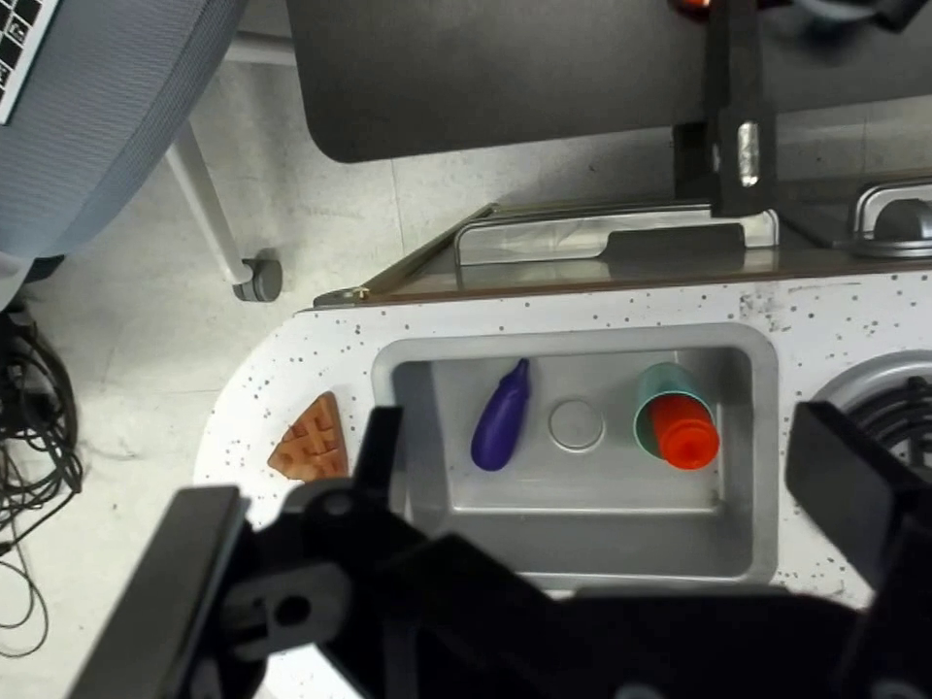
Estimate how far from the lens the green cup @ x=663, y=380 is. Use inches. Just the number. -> 18.5
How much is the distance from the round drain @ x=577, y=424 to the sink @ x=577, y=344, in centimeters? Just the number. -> 11.2
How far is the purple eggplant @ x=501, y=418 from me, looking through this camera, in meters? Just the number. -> 0.526
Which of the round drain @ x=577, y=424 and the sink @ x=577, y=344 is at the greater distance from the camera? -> round drain
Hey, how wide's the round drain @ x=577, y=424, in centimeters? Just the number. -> 3.9
